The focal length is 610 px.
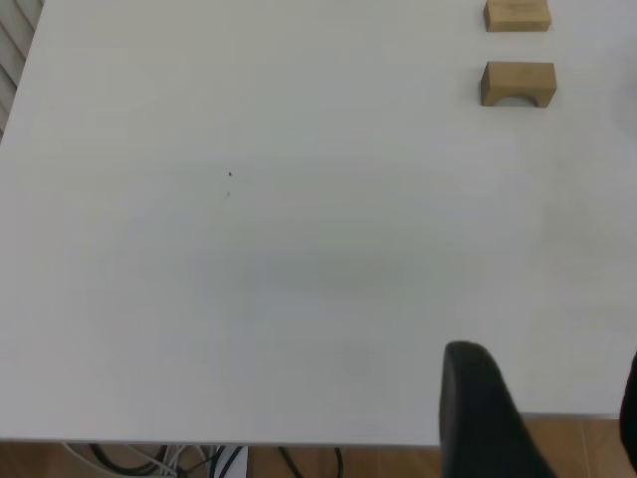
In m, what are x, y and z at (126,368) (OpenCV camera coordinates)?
(-0.155, 0.096, 0.481)

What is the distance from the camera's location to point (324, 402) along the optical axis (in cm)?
46.7

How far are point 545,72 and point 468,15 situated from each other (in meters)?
0.120

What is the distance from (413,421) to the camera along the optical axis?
460mm

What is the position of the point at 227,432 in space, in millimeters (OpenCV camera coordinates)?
(-73, 140, 459)

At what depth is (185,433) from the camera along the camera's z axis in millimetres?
460

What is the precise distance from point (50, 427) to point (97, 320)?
8.7cm

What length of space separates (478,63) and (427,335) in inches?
11.29

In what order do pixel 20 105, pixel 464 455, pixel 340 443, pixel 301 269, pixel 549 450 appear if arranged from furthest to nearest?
pixel 549 450, pixel 20 105, pixel 301 269, pixel 340 443, pixel 464 455

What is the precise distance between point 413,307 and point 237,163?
0.208 m

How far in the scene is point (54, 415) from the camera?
467mm

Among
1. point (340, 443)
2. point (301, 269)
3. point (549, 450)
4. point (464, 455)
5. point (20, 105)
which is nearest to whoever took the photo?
point (464, 455)

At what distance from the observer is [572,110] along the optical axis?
1.900ft

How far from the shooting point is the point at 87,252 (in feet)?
1.723

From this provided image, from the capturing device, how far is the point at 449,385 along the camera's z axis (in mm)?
115

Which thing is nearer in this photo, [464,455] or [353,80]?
[464,455]

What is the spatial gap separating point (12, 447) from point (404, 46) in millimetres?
1332

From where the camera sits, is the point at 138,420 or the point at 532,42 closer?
the point at 138,420

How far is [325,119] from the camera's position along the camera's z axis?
1.904ft

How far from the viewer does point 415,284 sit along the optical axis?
506 mm

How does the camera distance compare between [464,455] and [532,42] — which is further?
[532,42]

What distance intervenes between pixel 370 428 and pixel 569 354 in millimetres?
166

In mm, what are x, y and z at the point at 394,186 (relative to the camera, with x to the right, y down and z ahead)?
(62, -54, 548)
